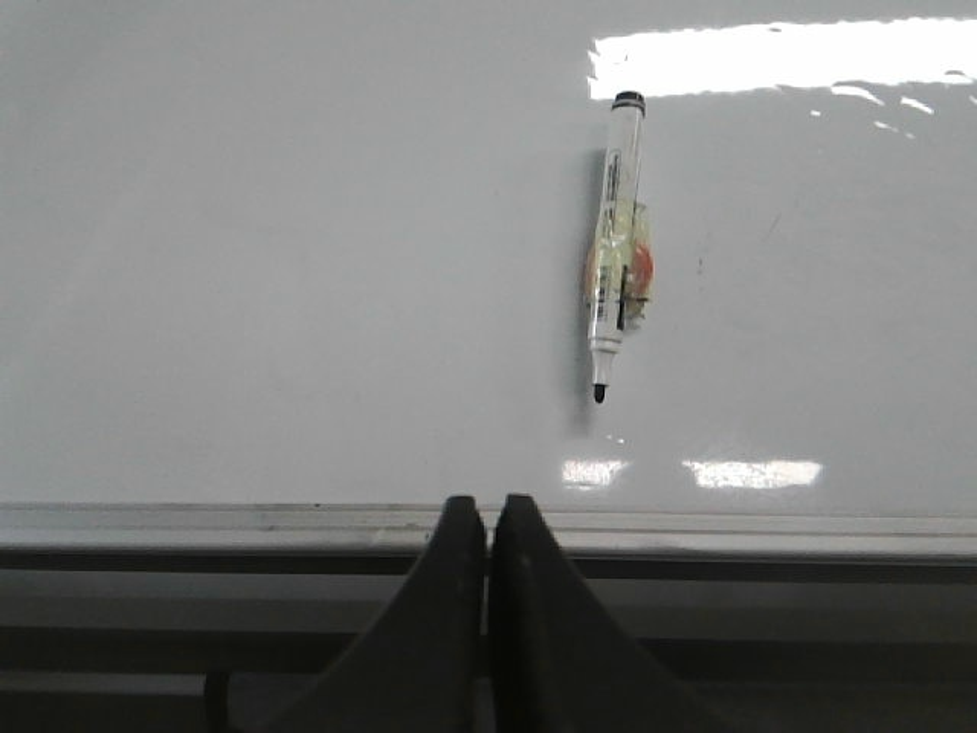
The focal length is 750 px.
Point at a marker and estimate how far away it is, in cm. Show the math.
Location: (612, 252)
Edge pixels: (595, 244), (634, 250)
Size in pixels = √((634 − 595)² + (250 − 244)²) = 39 px
Real size ≈ 1.7 cm
Depth = focal length × real size ÷ size in pixels = 750 × 1.7 ÷ 39 = 32.7 cm
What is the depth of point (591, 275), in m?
0.328
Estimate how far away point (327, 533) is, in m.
0.317
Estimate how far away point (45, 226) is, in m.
0.356
